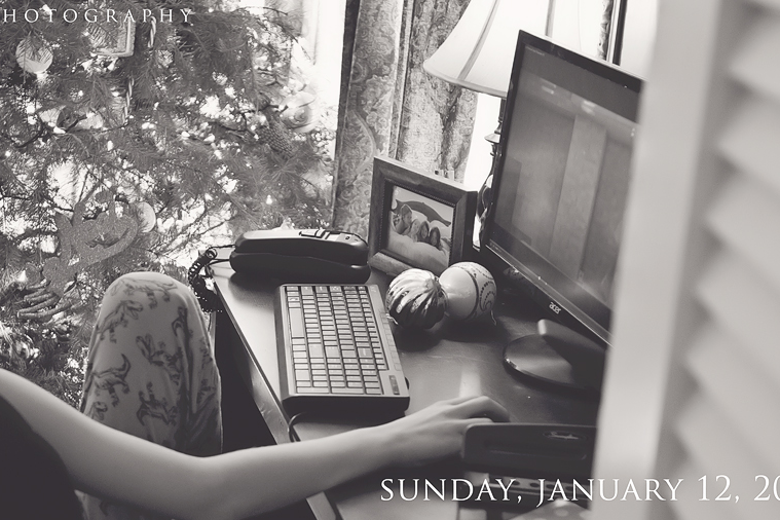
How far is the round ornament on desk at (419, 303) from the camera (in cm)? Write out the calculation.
Endpoints: (415, 268), (415, 330)
Actual size ~ 8.9 cm
Size in pixels = 330 - 268 = 62 px
Focal length ~ 1180 px
Depth = focal length * actual size / size in pixels = 1180 * 8.9 / 62 = 169.4 cm
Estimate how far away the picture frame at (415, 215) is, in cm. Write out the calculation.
Endpoints: (394, 160), (394, 274)
Actual size ~ 19.5 cm
Size in pixels = 274 - 160 = 114 px
Depth = focal length * actual size / size in pixels = 1180 * 19.5 / 114 = 201.8 cm
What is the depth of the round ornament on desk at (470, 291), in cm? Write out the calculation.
Endpoints: (467, 261), (467, 321)
Actual size ~ 8.8 cm
Size in pixels = 321 - 261 = 60 px
Depth = focal length * actual size / size in pixels = 1180 * 8.8 / 60 = 173.1 cm
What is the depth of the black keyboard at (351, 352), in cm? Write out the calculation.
Endpoints: (342, 285), (342, 414)
Actual size ~ 17.0 cm
Size in pixels = 414 - 285 = 129 px
Depth = focal length * actual size / size in pixels = 1180 * 17.0 / 129 = 155.5 cm
